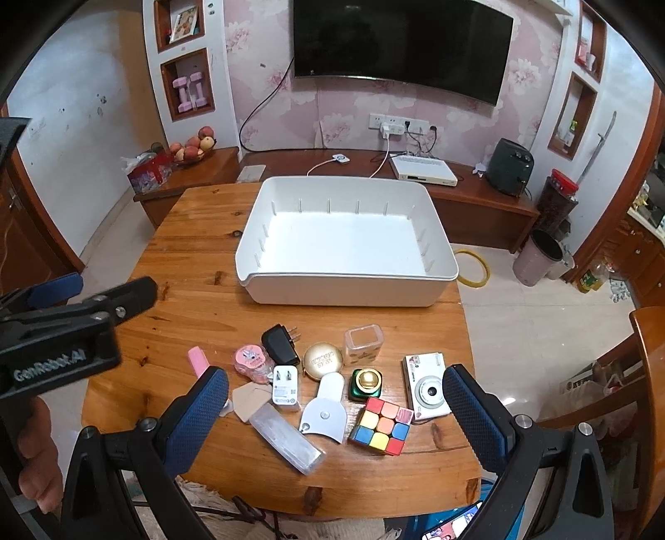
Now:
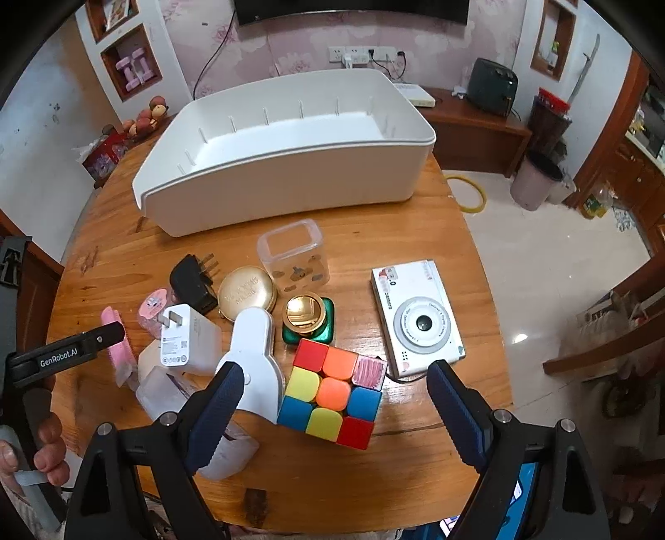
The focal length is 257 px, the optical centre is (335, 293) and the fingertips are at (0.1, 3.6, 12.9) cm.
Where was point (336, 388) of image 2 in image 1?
[387, 423]
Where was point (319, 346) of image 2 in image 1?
[379, 401]
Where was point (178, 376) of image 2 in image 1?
[277, 410]
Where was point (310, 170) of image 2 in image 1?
[376, 287]
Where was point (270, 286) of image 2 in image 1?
[340, 358]
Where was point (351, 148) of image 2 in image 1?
[404, 279]
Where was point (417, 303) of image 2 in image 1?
[430, 379]
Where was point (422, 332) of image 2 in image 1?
[431, 396]
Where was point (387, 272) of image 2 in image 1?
[414, 359]
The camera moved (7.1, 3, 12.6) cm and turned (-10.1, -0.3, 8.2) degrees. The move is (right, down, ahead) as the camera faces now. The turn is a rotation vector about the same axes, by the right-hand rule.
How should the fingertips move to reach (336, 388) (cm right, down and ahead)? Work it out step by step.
In image 1: (387, 423)
Lens distortion: too large to triangulate
Depth by eye ≈ 13.5 cm
Right of the camera ≈ 0.0 cm
Down from the camera ≈ 5.3 cm
From the fingertips = (right, down, depth) − fingertips = (0.0, 5.3, 13.5) − (0.1, 3.6, 12.9) = (-0.1, 1.7, 0.6) cm
Is that point where the fingertips would close? maybe
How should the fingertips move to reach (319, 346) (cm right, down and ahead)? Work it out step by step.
In image 1: (379, 401)
Lens distortion: too large to triangulate
Depth by eye ≈ 14.7 cm
Right of the camera = (x − centre x) × depth ÷ focal length = (319 − 335) × 14.7 ÷ 257 = -0.9 cm
Down from the camera = (y − centre y) × depth ÷ focal length = (346 − 293) × 14.7 ÷ 257 = 3.0 cm
From the fingertips = (right, down, depth) − fingertips = (-0.9, 3.0, 14.7) − (0.1, 3.6, 12.9) = (-1.0, -0.6, 1.8) cm
Is that point where the fingertips would close? no
